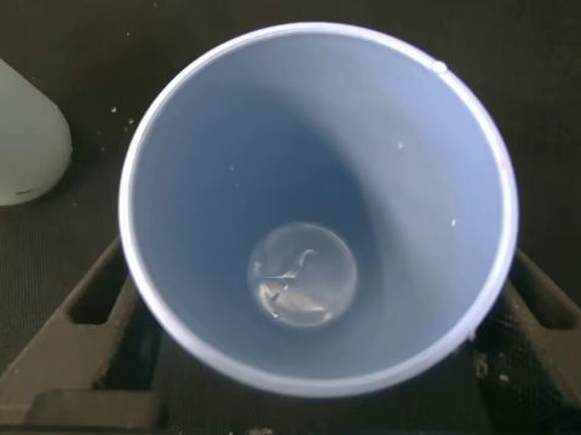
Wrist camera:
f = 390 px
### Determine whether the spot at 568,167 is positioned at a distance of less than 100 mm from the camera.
no

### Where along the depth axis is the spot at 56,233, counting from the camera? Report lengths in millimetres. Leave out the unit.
201

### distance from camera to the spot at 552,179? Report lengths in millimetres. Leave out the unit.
178

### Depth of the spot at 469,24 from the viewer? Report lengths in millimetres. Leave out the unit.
209

